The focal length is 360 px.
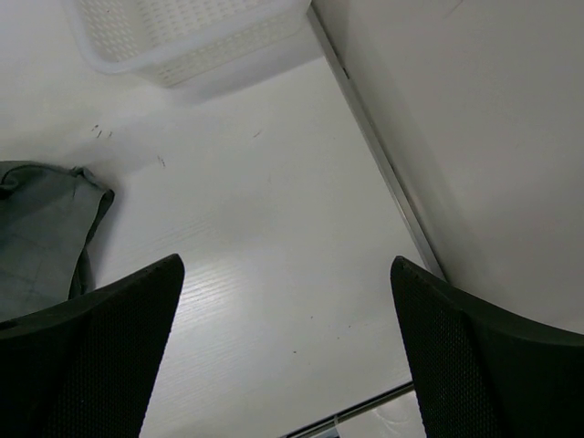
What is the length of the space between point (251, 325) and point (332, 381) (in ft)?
0.343

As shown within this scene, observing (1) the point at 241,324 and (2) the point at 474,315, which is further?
(1) the point at 241,324

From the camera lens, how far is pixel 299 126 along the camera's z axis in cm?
42.4

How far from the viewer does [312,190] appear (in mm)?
410

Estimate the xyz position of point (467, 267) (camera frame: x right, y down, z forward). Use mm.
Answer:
(172, 53, 366)

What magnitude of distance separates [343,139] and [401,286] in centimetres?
31.1

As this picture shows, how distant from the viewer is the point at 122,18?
1.388 feet

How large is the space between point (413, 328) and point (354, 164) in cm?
31.2

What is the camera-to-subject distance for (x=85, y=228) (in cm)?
39.6

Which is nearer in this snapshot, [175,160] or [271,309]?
[271,309]

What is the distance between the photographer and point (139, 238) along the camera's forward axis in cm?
41.2

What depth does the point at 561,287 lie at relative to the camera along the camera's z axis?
0.243 meters

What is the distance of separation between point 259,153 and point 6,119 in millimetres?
327

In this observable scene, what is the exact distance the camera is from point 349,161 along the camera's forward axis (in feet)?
1.356

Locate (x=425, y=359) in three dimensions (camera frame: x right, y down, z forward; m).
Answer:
(0.037, 0.043, 0.106)

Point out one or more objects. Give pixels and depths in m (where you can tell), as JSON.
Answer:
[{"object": "clothing", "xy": [46, 237], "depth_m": 0.412}, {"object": "basket", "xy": [182, 36]}]

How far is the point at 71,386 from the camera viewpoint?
77 mm

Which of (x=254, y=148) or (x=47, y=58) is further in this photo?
(x=47, y=58)
